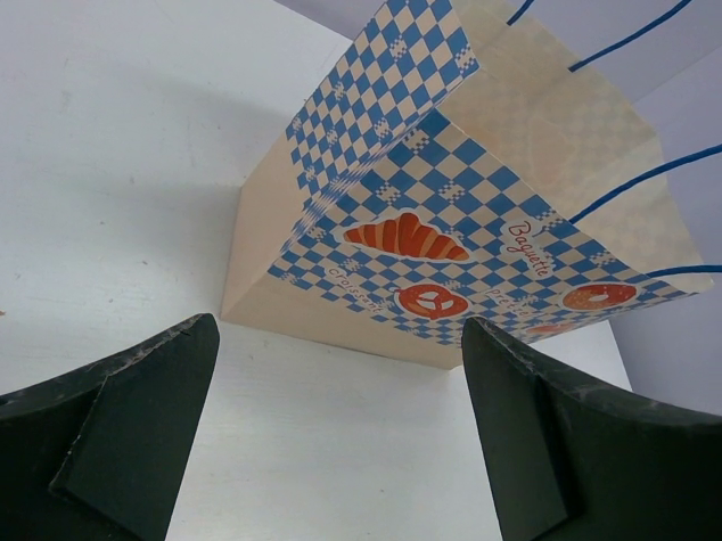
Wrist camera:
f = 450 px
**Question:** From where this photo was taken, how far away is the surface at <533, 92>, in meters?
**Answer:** 0.377 m

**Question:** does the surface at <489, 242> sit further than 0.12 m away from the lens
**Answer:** yes

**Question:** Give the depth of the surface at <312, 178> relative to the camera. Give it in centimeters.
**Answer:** 35.5 cm

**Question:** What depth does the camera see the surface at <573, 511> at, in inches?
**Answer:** 3.0 in

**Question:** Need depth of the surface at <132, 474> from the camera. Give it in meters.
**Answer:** 0.094 m

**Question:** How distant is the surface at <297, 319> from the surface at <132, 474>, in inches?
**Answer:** 11.8 in

